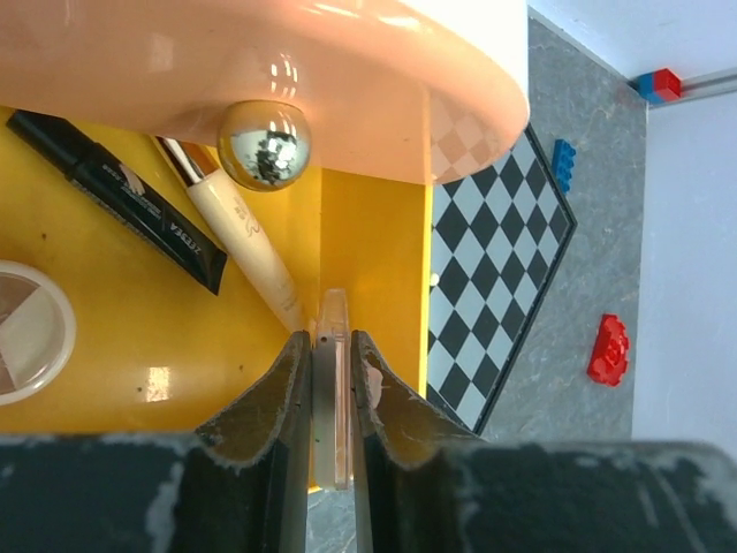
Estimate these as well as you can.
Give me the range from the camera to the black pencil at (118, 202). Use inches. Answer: About 7.1in
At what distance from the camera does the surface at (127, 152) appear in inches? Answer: About 7.8in
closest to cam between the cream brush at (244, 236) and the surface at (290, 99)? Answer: The surface at (290, 99)
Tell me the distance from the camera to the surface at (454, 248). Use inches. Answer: About 18.4in
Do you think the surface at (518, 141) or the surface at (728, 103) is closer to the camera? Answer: The surface at (518, 141)
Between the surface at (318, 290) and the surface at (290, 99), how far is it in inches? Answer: About 6.3in
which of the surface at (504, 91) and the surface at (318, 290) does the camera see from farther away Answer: The surface at (318, 290)
